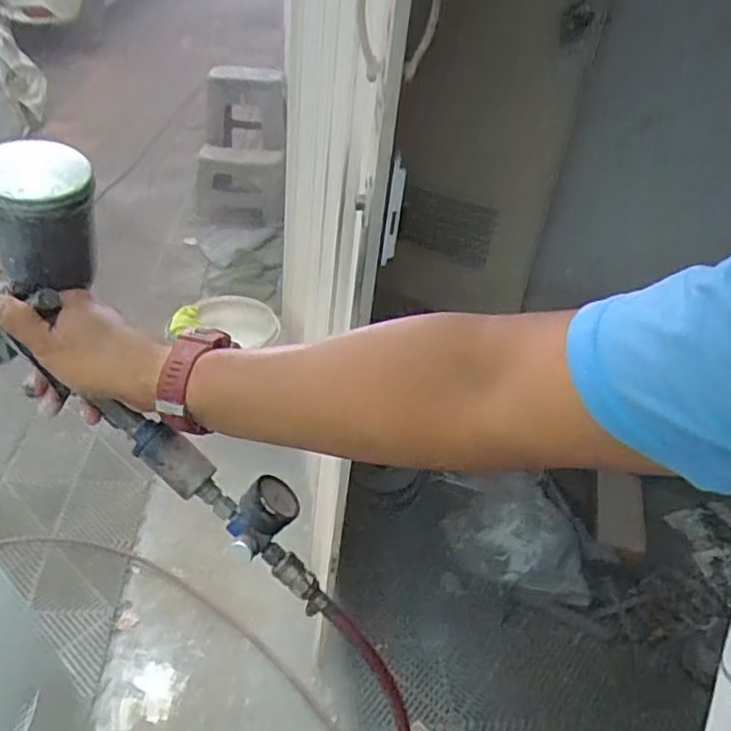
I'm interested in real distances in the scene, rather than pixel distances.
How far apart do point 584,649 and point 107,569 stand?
1155 millimetres

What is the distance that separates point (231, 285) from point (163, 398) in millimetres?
2240

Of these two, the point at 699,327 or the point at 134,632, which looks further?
the point at 134,632

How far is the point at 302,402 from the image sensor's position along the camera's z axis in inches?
16.57

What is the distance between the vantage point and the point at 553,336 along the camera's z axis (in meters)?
0.347

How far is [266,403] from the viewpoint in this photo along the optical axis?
0.426 meters

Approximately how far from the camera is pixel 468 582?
1633 mm

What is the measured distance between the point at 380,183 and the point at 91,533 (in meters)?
1.353

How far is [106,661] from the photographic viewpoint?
4.604 ft

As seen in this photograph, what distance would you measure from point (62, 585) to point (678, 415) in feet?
5.037

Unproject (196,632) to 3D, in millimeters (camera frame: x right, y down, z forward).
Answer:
(-399, 630, 1512)

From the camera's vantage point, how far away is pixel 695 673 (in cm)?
146.3

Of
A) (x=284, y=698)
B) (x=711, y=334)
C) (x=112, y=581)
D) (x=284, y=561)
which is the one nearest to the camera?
(x=711, y=334)

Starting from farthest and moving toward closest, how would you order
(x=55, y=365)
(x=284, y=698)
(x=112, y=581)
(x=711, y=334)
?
(x=112, y=581) > (x=284, y=698) > (x=55, y=365) > (x=711, y=334)

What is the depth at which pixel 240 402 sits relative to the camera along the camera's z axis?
0.428 metres

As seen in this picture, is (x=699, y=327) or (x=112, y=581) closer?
(x=699, y=327)

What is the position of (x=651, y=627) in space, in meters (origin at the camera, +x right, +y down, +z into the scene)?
(0.687, 0.632, 1.569)

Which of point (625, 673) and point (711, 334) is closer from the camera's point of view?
point (711, 334)

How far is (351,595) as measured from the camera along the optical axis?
59.29 inches

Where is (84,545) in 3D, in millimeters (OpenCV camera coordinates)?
(-705, 452, 1603)

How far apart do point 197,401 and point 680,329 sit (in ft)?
0.960

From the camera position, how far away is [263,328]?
2.106 meters

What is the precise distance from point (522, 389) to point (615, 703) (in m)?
1.360
